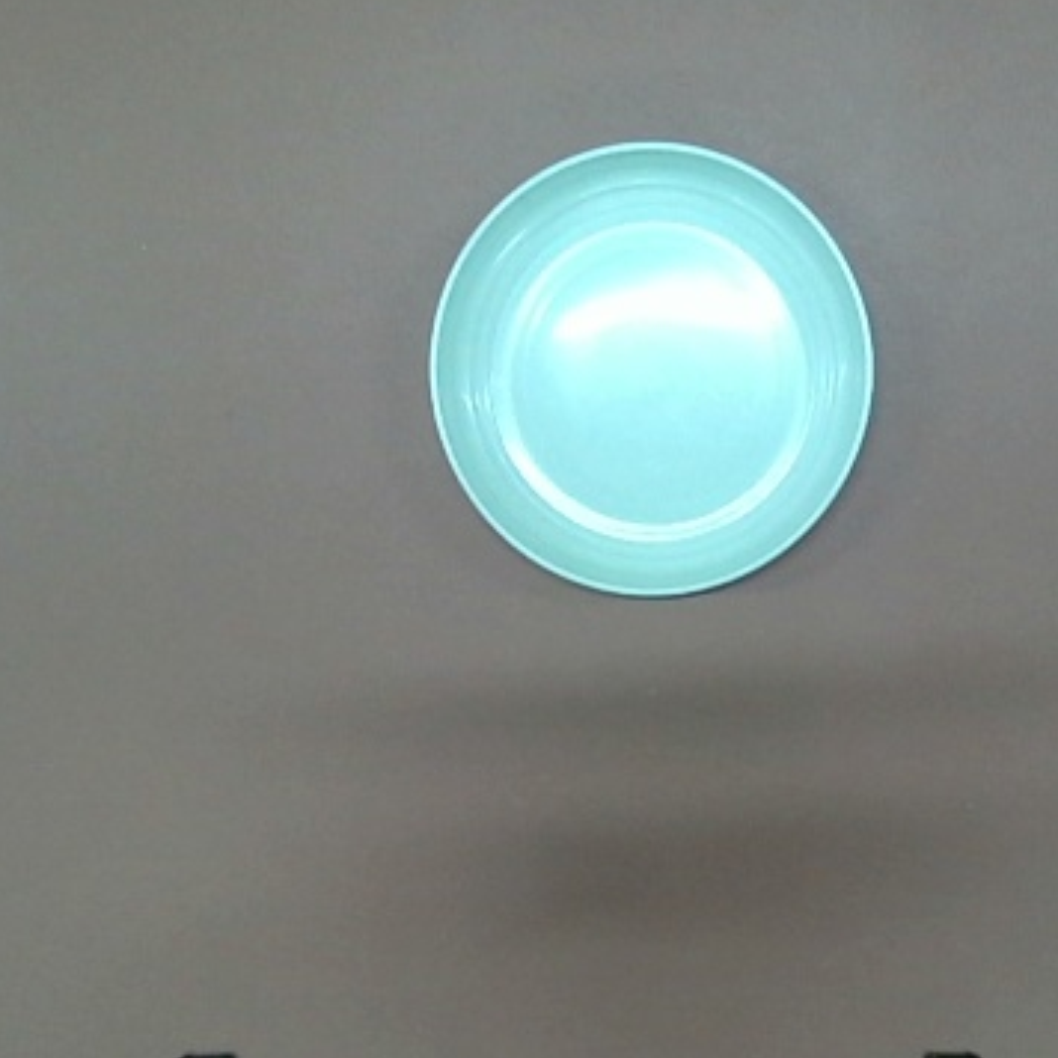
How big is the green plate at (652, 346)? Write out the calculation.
Physical size ≈ 19.7 cm
Edges: (494, 527), (810, 212)
Apparent size = √((810 - 494)² + (527 - 212)²) = 446 px
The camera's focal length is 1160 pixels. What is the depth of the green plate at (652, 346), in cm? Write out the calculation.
Distance = focal length × physical size / apparent size = 1160 × 19.7 / 446 = 51.2 cm
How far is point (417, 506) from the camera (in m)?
0.554
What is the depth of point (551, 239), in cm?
51.9
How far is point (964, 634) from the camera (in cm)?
55.1
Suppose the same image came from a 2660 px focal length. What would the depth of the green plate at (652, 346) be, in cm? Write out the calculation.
Distance = focal length × physical size / apparent size = 2660 × 19.7 / 446 = 117.5 cm
